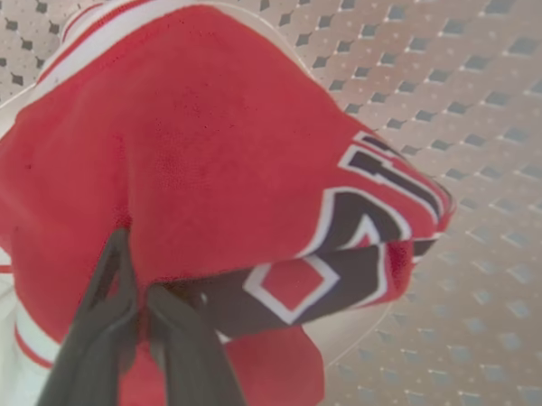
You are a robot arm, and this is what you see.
**Let me know the depth of the spot at pixel (458, 281). Roughly is fine.**
22 cm.

**What distance separates the spot at pixel (55, 11) from the camera? Roughly is fine.**
15 cm.

**In this picture, how far from the camera is the spot at pixel (430, 272)? Roughly is fine.**
23 cm.

**Let me know the depth of the spot at pixel (59, 1). Roughly is fine.**
15 cm.

**depth of the spot at pixel (376, 103)
Roughly is fine.**
21 cm.

**Tell me how far into the scene the spot at pixel (425, 281) sits, measured from the camera. Roughly is fine.**
23 cm.

**What's the z-distance of the spot at pixel (302, 26) from the camera? Roughly is fine.**
21 cm.

